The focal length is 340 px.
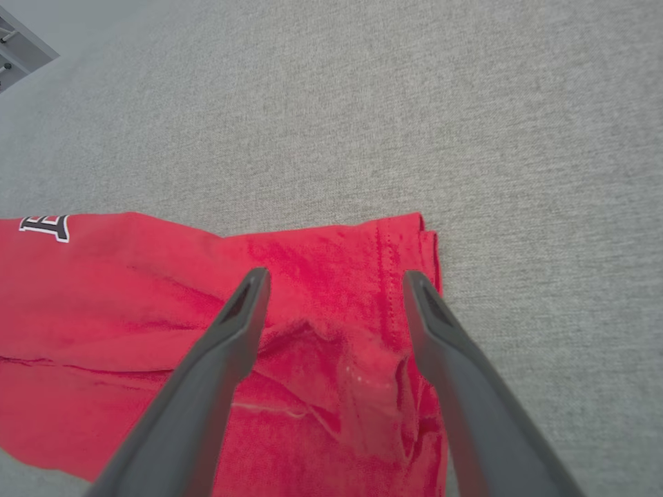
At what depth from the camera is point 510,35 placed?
0.163 meters

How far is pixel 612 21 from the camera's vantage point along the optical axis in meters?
0.148

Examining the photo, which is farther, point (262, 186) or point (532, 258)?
point (262, 186)

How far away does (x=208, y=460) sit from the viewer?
65 mm

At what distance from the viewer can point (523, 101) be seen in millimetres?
149

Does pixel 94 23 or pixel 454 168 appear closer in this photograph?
pixel 454 168

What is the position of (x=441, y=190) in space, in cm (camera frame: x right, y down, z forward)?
(4.8, -2.5, 14.8)

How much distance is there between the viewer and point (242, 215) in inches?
7.14

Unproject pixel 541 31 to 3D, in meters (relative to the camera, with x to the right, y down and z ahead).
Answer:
(0.100, -0.103, 0.158)

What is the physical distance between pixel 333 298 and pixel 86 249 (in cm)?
16.4

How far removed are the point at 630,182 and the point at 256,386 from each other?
0.543 ft

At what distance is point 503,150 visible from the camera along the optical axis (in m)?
0.145

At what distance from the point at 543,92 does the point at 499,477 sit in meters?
0.154

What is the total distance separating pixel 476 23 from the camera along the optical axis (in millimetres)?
172

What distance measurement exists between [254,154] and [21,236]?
7.53 inches

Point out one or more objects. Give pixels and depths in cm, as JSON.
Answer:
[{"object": "stitched hem", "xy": [390, 275], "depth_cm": 13.7}]

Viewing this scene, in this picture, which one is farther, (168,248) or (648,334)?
(168,248)

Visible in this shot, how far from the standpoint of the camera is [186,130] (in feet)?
0.726
